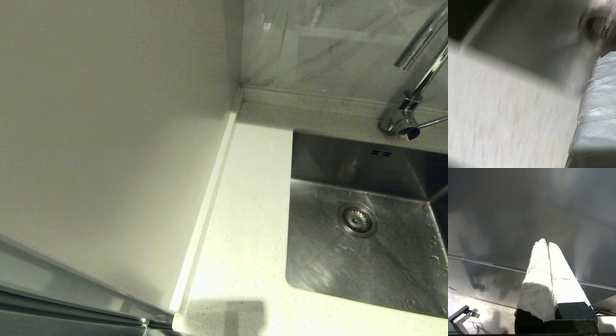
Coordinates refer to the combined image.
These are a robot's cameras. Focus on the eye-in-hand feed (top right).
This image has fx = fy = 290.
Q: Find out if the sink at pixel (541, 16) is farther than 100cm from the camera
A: Nope
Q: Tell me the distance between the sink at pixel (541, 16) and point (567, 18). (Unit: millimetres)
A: Roughly 55mm
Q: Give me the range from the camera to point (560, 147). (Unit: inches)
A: Roughly 9.8in
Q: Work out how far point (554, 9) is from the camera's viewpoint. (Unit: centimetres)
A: Roughly 61.0cm
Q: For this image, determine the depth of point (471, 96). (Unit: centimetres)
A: Roughly 27.3cm
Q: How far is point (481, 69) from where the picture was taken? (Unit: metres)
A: Roughly 0.284m
